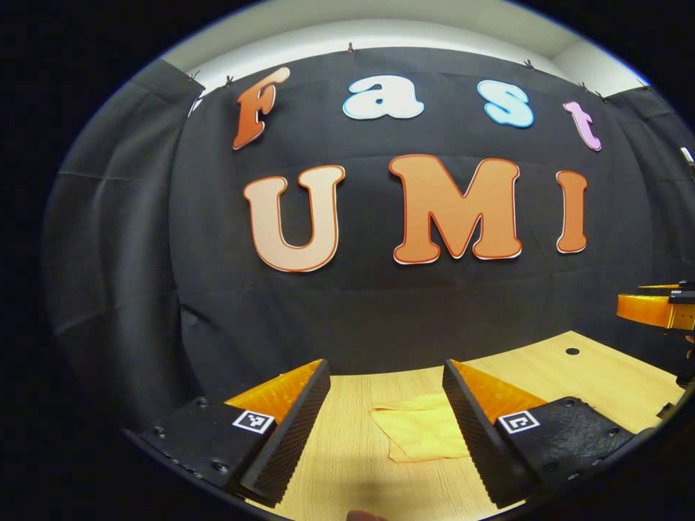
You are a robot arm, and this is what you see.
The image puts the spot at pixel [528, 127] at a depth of 45.3 cm.
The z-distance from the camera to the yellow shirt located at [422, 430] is 35.9 cm.
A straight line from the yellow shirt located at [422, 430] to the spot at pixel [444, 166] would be 73.9 cm long.
